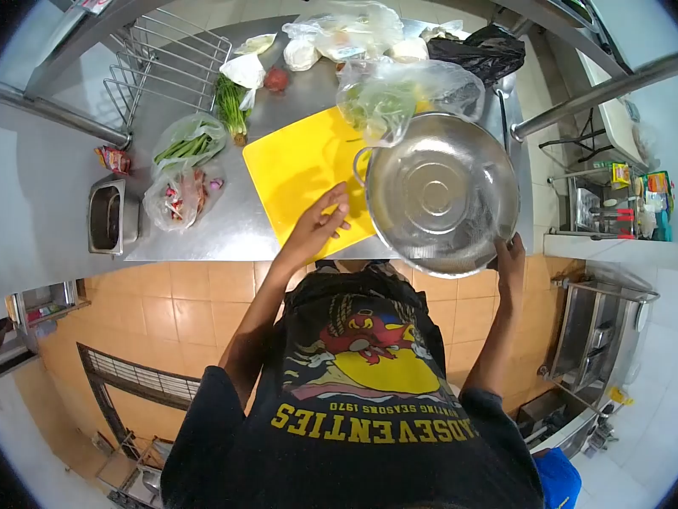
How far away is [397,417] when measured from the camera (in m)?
0.207

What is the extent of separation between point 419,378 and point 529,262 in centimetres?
171.0

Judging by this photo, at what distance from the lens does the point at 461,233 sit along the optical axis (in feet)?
1.673

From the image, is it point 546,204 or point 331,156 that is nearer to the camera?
point 331,156

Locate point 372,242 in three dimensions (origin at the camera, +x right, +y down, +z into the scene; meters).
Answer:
(0.072, -0.026, 0.558)

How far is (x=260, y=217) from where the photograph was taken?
1.827 feet

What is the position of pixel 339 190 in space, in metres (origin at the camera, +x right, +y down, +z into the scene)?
(0.000, -0.107, 0.427)

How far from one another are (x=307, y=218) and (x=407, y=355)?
9.73 inches

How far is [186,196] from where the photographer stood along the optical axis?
1.479ft

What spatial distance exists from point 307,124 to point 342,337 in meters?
0.433

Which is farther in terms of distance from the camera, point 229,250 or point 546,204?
point 546,204

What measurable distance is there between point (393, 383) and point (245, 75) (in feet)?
2.095

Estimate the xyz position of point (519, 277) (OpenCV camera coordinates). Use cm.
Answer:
(32.0, 4.1, 37.9)

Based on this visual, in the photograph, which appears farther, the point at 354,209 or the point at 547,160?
the point at 547,160

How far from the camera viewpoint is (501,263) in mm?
404

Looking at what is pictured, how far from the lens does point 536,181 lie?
1424 millimetres

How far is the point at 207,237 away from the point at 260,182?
17.9cm

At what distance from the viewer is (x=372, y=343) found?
1.123ft

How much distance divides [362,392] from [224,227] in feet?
1.519

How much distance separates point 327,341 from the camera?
13.77 inches

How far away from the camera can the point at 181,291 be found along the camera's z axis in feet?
4.587
